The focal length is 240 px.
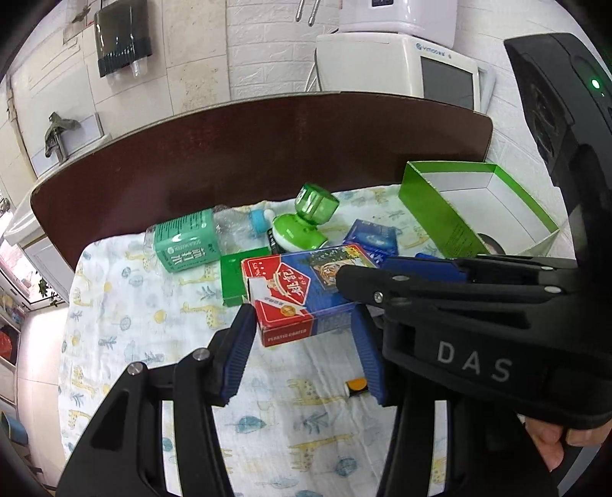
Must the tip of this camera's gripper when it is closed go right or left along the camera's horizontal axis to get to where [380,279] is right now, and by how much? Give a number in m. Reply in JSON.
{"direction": "right", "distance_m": 0.029}

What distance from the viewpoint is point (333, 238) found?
298mm

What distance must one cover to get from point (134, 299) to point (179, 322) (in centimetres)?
8.2

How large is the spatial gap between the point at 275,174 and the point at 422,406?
0.933 ft

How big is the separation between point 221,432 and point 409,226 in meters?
0.340

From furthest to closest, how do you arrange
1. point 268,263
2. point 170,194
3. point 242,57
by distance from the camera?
point 242,57 > point 170,194 > point 268,263

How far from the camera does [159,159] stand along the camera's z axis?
218 mm

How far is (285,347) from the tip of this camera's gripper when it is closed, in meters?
0.097

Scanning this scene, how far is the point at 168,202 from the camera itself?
0.262 m

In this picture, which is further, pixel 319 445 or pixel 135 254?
pixel 135 254

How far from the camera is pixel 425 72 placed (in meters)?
0.264

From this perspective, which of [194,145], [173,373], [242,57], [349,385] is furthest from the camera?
[242,57]

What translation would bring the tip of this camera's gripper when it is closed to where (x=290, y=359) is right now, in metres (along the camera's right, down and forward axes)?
(-0.016, 0.066, 0.068)

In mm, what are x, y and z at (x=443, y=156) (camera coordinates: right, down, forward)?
(238, -164, 337)

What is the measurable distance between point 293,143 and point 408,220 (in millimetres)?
198

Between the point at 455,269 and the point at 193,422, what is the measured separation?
13.0 centimetres

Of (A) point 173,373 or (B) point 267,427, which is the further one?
(B) point 267,427

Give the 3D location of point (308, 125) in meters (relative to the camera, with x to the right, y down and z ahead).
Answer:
(0.002, -0.148, 0.250)

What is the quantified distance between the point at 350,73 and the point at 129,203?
49.7 cm

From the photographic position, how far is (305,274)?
0.132m

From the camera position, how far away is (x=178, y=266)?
24.7 centimetres

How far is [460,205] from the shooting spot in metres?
0.356

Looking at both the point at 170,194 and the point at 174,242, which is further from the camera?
the point at 170,194

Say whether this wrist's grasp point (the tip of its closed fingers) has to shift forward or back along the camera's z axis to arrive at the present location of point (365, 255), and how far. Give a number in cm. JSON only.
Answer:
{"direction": "forward", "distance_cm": 2.0}

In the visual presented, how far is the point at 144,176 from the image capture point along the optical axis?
0.736 ft

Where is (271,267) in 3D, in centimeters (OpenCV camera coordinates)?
(-2.1, 1.0, 13.5)

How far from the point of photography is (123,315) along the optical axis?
216 millimetres
